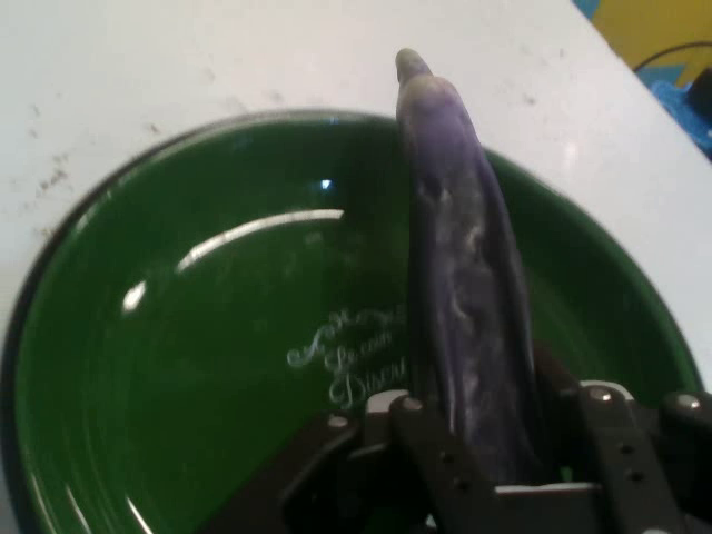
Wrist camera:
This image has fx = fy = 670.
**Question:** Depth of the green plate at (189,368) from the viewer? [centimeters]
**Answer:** 22.4

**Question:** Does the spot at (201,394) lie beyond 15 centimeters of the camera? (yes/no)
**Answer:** yes

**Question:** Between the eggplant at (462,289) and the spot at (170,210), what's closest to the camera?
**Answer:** eggplant at (462,289)

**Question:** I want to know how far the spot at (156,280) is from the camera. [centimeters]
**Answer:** 23.6

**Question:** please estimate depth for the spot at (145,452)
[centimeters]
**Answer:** 20.4

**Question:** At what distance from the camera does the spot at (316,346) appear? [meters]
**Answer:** 0.242

